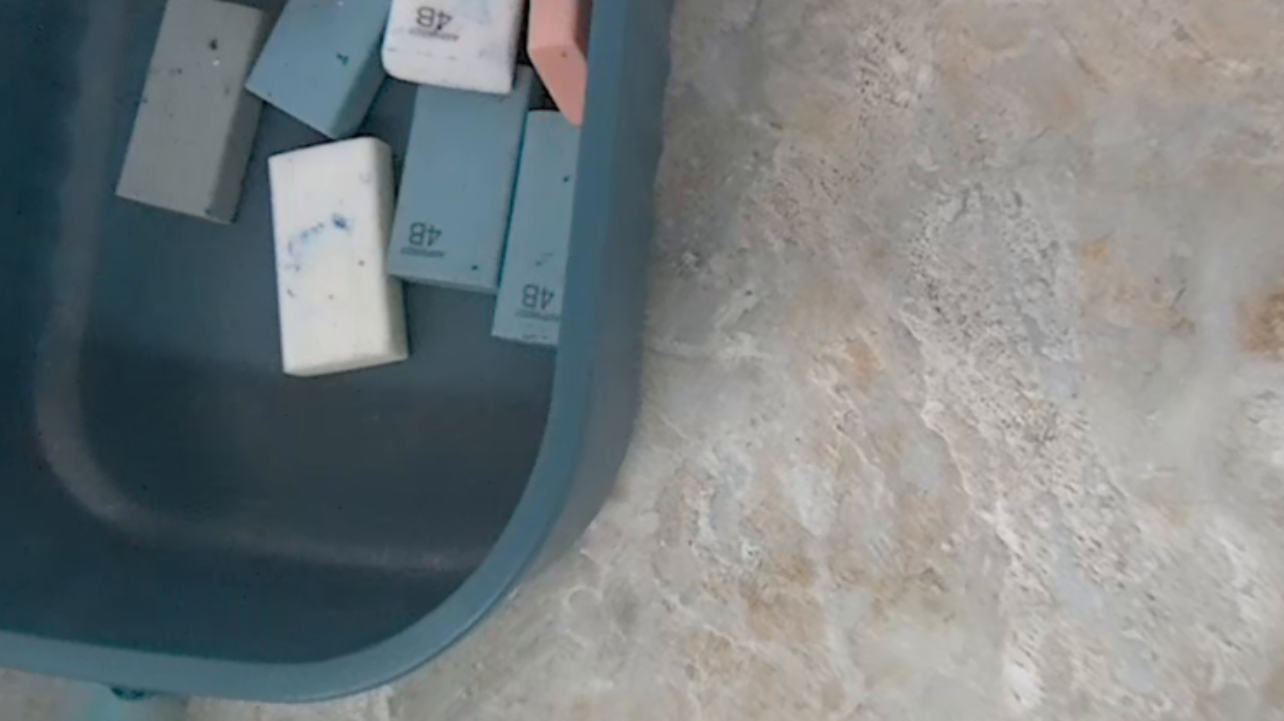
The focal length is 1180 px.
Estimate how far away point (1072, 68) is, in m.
0.234
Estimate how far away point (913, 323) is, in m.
0.234
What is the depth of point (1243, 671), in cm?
21.6
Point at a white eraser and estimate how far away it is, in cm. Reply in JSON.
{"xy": [335, 283], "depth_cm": 24.3}
